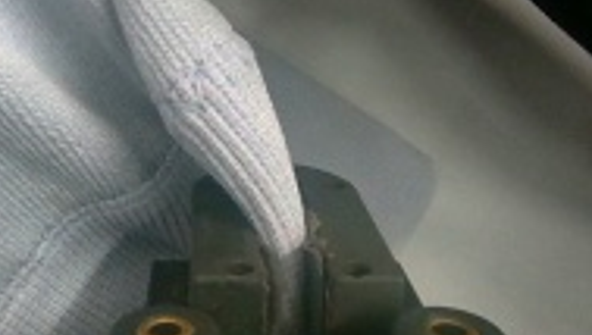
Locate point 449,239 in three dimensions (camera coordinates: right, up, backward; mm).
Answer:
(35, -17, -162)

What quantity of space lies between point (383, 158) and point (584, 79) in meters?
0.066

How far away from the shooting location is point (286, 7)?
0.172m

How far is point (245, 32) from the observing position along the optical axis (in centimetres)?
16.5

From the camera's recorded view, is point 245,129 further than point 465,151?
No

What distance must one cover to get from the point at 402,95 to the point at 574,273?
0.192 ft

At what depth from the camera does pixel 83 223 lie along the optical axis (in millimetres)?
121

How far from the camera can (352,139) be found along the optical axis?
0.164 m

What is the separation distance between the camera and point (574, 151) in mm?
183

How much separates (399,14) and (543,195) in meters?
0.058

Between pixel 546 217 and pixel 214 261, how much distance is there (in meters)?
0.112

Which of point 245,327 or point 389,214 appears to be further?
point 389,214

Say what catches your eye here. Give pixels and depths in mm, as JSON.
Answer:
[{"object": "ribbed hem", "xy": [230, 126], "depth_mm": 96}]

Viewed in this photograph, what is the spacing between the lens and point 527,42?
0.193 meters

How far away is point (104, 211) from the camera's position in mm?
122

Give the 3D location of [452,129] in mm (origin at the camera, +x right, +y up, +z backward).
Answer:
(38, 9, -174)

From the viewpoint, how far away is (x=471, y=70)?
0.602 ft

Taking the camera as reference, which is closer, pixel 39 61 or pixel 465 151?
pixel 39 61
